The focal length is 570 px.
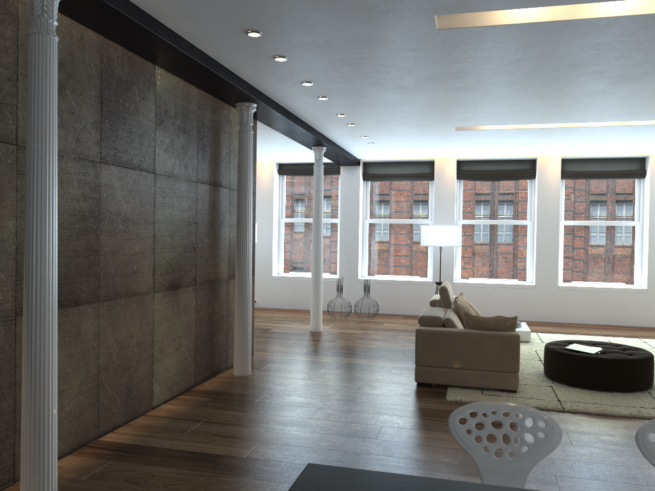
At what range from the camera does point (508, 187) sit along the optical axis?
1078 cm

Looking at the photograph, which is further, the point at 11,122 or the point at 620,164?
the point at 620,164

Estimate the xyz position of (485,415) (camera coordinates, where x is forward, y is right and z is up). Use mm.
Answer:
(4826, 1347, -1445)

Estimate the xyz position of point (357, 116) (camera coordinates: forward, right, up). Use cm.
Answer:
(706, 38, 161)

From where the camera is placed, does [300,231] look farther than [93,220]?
Yes

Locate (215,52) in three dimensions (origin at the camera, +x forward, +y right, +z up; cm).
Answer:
(467, -92, 159)

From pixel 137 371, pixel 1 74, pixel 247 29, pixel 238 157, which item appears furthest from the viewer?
pixel 238 157

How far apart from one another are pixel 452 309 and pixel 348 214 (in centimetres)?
499

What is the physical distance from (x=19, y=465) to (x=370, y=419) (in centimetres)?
254

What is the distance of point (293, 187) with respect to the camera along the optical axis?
466 inches

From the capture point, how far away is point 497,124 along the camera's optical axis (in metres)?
7.44

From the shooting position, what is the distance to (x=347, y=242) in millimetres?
11196

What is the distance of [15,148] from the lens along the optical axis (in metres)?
3.32

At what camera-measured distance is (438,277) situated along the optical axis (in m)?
10.8

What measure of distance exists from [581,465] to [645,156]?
7975 millimetres

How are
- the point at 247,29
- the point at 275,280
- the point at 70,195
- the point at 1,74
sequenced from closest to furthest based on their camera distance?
the point at 1,74
the point at 70,195
the point at 247,29
the point at 275,280

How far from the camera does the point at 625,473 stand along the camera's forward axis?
3.66 metres

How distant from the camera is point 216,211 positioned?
5.93 meters

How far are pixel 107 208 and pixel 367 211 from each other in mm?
7701

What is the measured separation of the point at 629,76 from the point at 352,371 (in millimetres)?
4003

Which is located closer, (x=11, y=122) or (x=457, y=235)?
(x=11, y=122)

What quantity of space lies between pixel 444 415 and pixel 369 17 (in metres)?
3.21

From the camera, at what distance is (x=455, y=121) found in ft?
23.9
